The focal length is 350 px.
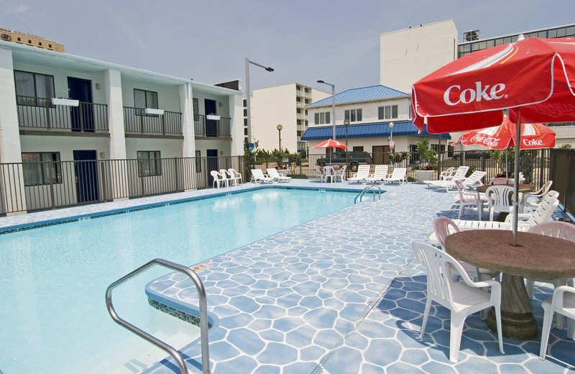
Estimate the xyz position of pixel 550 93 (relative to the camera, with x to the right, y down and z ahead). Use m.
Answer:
(1.83, -0.65, 2.42)

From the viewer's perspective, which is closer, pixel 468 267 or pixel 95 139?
pixel 468 267

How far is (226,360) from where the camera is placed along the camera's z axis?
3109 mm

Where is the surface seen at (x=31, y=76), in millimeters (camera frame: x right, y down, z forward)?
(-10245, -4424, 13945)

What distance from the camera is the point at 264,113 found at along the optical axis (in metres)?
62.2

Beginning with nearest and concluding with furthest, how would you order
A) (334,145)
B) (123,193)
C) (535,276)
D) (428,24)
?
(535,276)
(123,193)
(334,145)
(428,24)

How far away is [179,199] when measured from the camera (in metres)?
15.1

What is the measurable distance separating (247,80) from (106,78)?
23.6 feet

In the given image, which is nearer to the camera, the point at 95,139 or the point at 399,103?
the point at 95,139

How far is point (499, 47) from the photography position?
10.5 ft

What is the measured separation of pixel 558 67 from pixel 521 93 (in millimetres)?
259

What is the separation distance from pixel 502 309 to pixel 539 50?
7.71 feet

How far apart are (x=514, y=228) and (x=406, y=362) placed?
159cm

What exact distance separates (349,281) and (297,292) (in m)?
0.81

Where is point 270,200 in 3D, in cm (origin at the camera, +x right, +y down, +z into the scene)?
(-77, 61, 1590)

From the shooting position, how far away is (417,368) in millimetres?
2906

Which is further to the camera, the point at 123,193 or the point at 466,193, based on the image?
the point at 123,193

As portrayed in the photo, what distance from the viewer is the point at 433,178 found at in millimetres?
18781

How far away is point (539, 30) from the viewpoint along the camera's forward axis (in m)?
56.6

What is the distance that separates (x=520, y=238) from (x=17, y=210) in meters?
14.7

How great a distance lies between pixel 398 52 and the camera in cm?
5106

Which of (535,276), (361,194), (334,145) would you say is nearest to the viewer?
(535,276)

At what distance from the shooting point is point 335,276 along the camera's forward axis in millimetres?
5145
